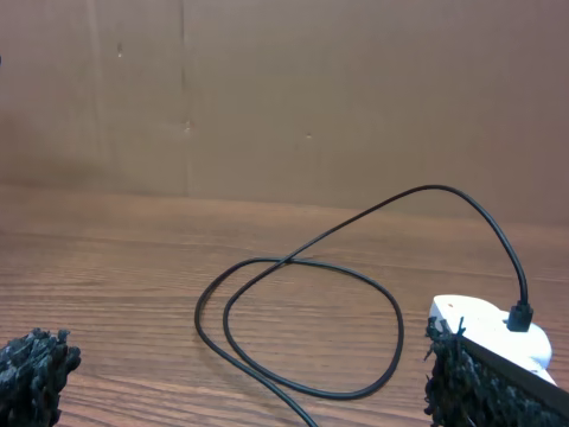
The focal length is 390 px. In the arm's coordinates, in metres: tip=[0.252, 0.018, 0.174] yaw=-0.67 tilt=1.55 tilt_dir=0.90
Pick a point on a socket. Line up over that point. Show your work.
Socket: at (493, 335)
Going straight down, the gripper lands: below the image
Error right in the image ≈ 0.183 m
Error up in the image ≈ 0.149 m
Image right, in the arm's axes = (cos(yaw), sin(yaw)) = (cos(-0.67), sin(-0.67)) = (0.784, -0.621)
Image up, in the arm's axes = (-sin(yaw), cos(yaw)) = (0.621, 0.784)
Move = error right · image right + error up · image up = 0.183 · (0.784, -0.621) + 0.149 · (0.621, 0.784) = (0.236, 0.003) m
Target = tip + move = (0.252, 0.018) + (0.236, 0.003) = (0.488, 0.021) m
Distance to move = √(0.236² + 0.003²) = 0.236 m
Lined up before the move (within 0.02 m)? 0.236 ≥ 0.02, so no
